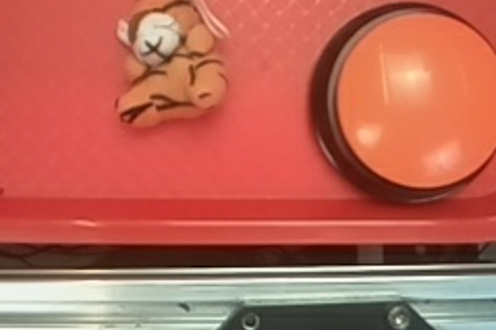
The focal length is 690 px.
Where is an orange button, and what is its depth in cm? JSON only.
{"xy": [420, 96], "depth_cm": 27.7}
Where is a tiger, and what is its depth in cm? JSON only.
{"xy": [173, 52], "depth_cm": 28.3}
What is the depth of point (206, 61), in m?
0.278
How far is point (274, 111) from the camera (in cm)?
30.8
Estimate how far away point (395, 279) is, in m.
0.292
